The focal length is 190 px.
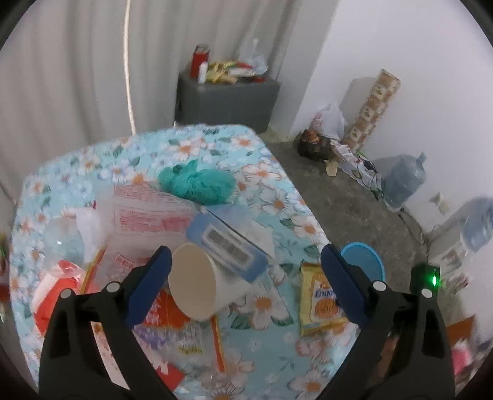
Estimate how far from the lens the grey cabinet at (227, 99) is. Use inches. roughly 34.5 inches
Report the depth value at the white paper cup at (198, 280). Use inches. roughly 6.0 inches
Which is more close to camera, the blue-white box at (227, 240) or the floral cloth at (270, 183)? the blue-white box
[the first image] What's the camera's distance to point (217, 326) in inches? roughly 6.3 inches
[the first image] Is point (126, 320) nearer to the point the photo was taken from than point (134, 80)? yes
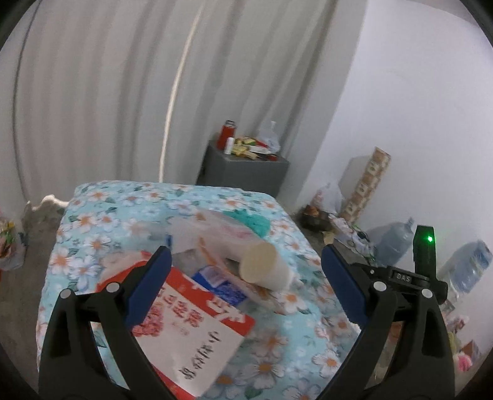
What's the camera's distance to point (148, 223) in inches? roughly 14.6 inches
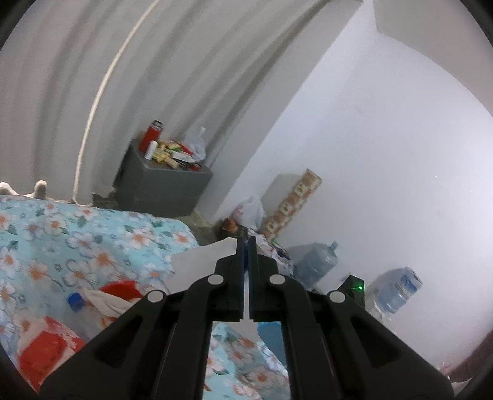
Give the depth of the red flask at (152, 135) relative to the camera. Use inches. roughly 36.0 inches
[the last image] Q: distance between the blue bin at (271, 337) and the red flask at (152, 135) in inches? roughly 47.3 inches
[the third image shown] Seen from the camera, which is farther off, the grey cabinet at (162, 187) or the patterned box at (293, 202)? the patterned box
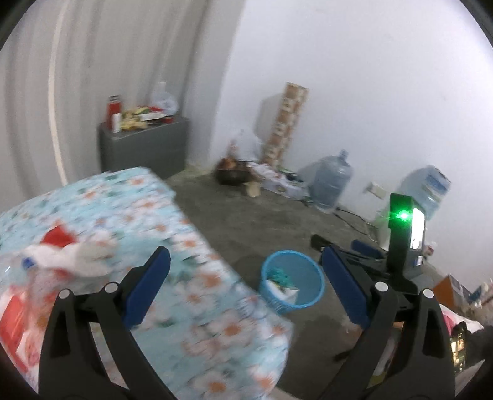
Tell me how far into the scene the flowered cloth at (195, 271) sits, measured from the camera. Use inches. roughly 12.2 inches
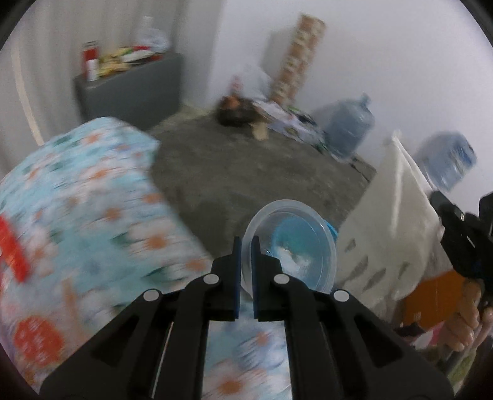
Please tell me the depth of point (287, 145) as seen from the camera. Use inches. roughly 44.0 inches
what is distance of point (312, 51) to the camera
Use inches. roughly 34.0 inches
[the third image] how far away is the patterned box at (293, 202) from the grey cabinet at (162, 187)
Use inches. roughly 39.2 inches
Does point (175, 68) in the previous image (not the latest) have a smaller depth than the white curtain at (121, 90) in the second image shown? no
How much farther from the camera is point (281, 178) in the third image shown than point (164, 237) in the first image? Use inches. 62.4 inches
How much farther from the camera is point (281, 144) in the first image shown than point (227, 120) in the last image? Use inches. 8.9 inches
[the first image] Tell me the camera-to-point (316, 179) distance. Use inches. roughly 44.5 inches
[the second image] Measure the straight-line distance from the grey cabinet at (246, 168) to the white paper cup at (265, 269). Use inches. roughly 36.0 inches
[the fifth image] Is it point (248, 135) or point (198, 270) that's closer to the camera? point (198, 270)
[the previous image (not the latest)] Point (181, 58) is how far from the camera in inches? roughly 41.6 inches
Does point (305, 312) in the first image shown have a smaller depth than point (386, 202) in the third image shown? yes
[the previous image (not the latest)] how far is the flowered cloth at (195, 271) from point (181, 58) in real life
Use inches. roughly 56.0 inches
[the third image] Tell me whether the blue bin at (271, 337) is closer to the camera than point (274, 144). yes
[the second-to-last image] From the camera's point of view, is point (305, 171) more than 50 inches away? yes
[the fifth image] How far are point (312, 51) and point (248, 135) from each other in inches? roughly 27.1 inches
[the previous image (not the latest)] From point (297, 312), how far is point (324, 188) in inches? roughly 36.1 inches
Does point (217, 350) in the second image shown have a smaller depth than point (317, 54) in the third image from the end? yes
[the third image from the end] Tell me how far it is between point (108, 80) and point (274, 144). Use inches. roughly 45.5 inches
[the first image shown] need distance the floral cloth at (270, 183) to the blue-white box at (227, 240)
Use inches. roughly 9.2 inches
